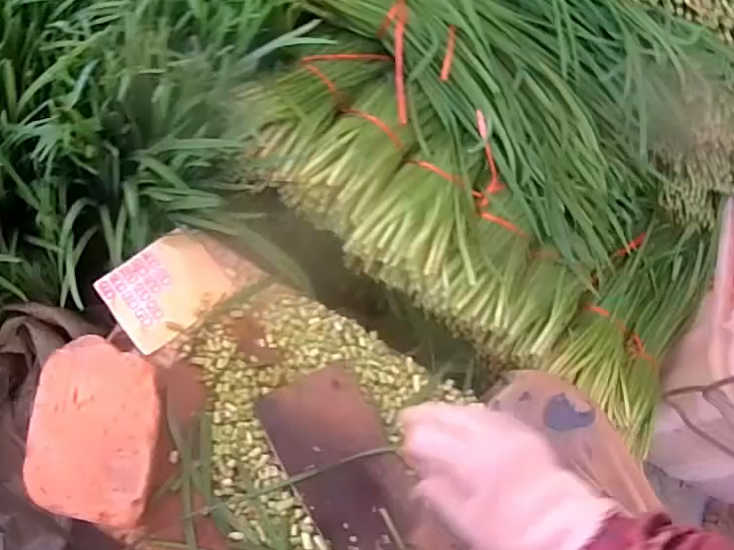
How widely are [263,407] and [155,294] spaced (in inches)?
6.51

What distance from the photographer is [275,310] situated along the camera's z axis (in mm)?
623

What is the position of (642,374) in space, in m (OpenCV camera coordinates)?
(0.376, 0.134, 0.760)

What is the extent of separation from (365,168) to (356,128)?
4.7 cm

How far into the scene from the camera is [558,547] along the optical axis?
1.156ft

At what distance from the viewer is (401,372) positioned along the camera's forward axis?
0.624 meters

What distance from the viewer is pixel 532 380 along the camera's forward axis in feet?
1.760

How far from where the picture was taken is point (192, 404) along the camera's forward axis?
569 mm

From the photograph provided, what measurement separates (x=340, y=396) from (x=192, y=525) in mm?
197

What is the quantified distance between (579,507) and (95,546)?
22.59 inches

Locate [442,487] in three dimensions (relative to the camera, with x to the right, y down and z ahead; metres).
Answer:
(0.051, 0.146, 0.398)

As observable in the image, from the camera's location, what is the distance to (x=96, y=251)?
64.9 cm

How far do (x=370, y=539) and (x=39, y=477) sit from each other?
314 mm

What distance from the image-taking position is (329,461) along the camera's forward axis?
0.568 meters

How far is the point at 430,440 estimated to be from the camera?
1.333ft

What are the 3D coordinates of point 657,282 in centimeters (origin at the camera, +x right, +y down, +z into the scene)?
(41.6, 0.7, 79.9)

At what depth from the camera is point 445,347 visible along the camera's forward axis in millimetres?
756
